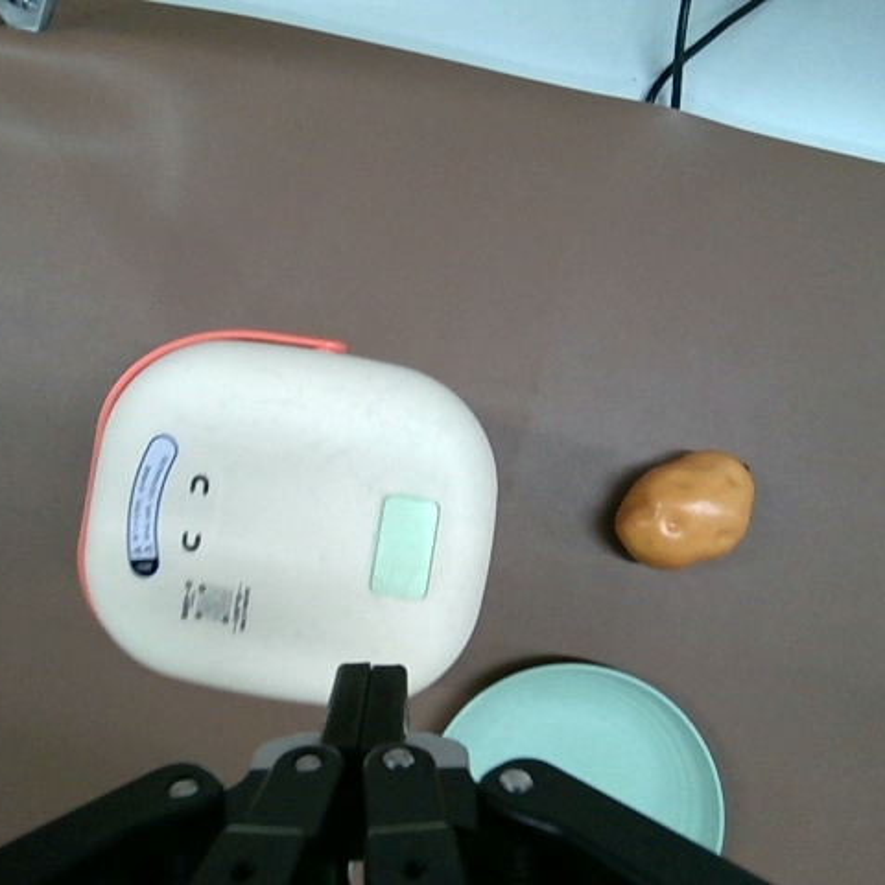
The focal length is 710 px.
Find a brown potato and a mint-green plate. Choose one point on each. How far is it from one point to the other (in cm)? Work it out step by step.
Brown potato: at (683, 515), depth ≈ 44.0 cm
Mint-green plate: at (589, 719), depth ≈ 47.9 cm
Offset across the image ≈ 15.1 cm
Depth offset = 47.9 − 44.0 = 3.9 cm
Straight-line distance = √(offset across the image² + depth offset²) = √(15.1² + 3.9²) = 15.6 cm
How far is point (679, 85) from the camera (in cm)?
50.2
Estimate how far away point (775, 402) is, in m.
0.494
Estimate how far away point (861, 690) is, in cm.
48.5
